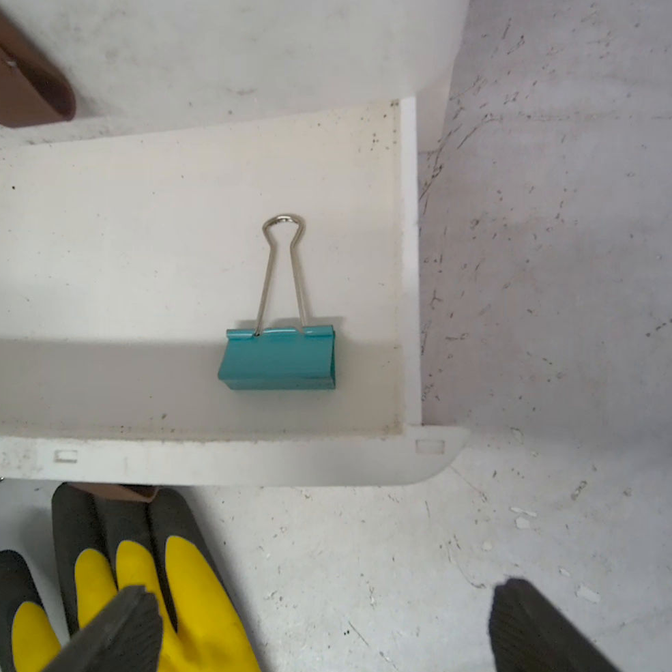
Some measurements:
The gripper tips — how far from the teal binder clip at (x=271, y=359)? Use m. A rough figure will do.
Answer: The teal binder clip at (x=271, y=359) is 0.13 m away.
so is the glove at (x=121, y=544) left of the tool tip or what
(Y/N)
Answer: Y
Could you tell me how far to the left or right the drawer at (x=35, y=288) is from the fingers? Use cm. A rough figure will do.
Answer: My estimate is 16 cm left.
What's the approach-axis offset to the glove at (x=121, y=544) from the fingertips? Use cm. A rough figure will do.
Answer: Roughly 8 cm.
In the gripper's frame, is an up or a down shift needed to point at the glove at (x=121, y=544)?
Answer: In the gripper's frame, the vertical direction toward the glove at (x=121, y=544) is down.
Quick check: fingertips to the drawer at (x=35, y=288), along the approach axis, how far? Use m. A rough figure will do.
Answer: Approximately 0.17 m.
